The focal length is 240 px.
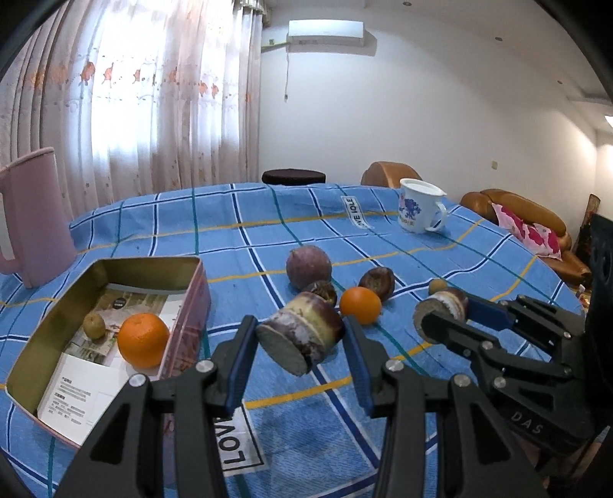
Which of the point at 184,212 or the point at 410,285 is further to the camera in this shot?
the point at 184,212

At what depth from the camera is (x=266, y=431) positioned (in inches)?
4.67

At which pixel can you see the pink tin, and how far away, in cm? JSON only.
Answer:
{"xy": [188, 307], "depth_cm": 16.4}

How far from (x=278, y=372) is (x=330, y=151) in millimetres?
2541

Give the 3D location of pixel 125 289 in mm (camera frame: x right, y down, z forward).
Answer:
(-207, 32, 220)

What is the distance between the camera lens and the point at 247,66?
1.66 meters

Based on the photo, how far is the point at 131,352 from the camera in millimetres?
130

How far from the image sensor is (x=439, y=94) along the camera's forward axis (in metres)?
1.75

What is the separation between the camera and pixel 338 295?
255 millimetres

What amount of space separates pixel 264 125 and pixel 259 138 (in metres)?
0.16

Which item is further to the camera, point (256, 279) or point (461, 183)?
point (461, 183)

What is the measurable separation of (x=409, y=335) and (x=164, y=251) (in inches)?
13.62

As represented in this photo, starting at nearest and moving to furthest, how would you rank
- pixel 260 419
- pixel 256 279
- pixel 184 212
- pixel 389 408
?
pixel 389 408 → pixel 260 419 → pixel 256 279 → pixel 184 212

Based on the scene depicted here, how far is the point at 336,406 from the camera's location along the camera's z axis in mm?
138

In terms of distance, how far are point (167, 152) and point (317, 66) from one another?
1907 mm

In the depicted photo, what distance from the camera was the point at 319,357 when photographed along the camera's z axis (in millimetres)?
98

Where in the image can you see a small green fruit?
(94, 326)

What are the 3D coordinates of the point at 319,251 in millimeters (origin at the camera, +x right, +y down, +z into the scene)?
(21, -12, 248)

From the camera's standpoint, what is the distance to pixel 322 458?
0.340 ft
